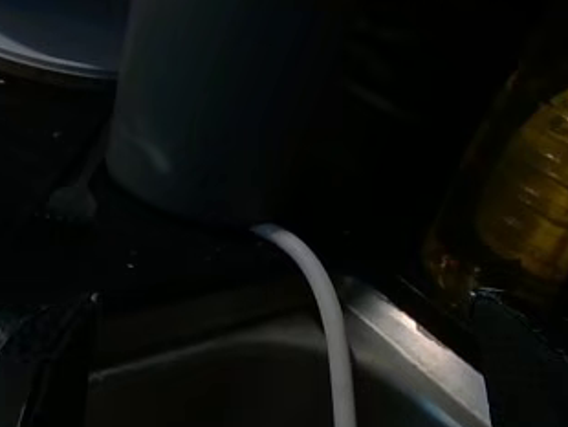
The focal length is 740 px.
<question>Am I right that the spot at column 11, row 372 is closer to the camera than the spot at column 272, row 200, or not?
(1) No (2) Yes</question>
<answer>2</answer>
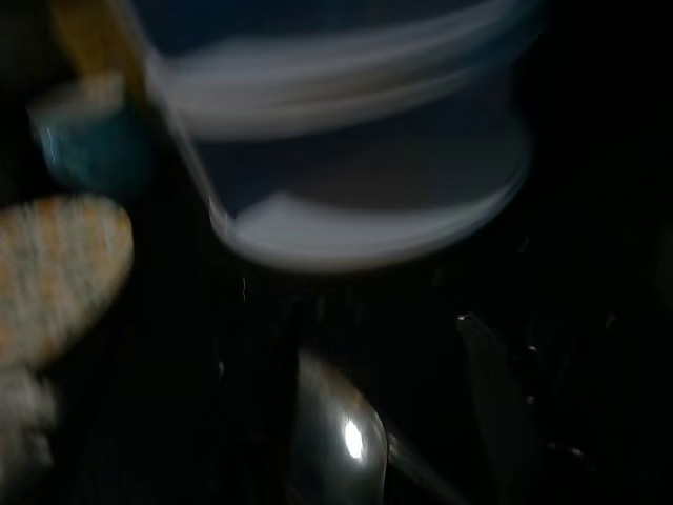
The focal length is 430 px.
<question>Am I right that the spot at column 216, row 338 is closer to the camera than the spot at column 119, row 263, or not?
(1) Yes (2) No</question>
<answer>1</answer>
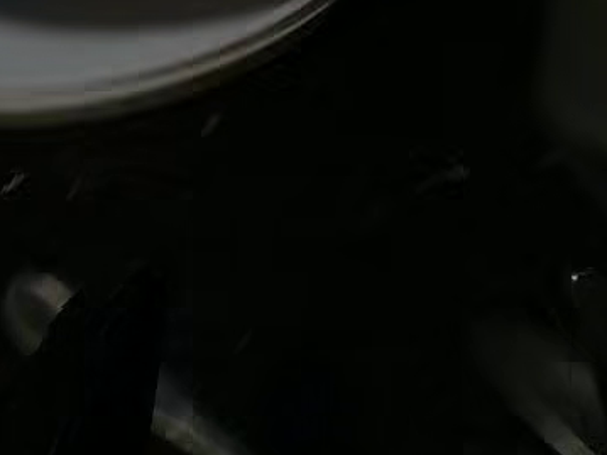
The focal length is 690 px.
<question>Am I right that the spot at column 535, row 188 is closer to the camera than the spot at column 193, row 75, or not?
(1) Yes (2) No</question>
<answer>1</answer>
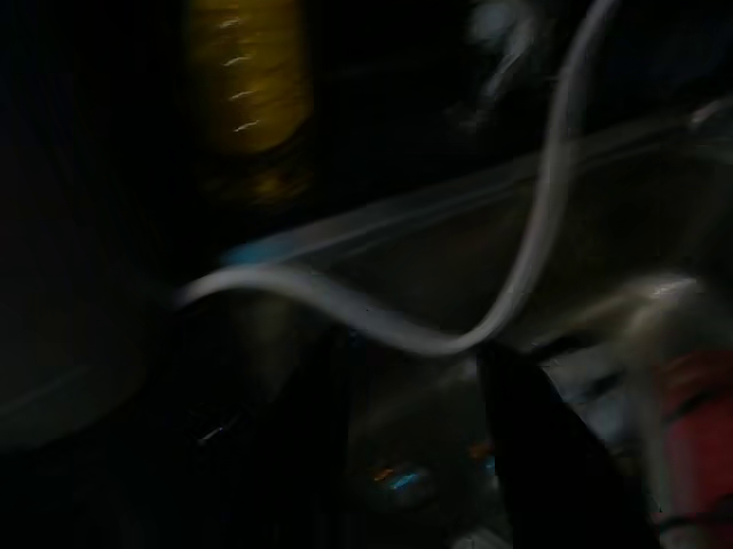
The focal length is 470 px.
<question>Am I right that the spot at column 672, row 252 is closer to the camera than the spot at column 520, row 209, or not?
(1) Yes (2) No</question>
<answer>2</answer>
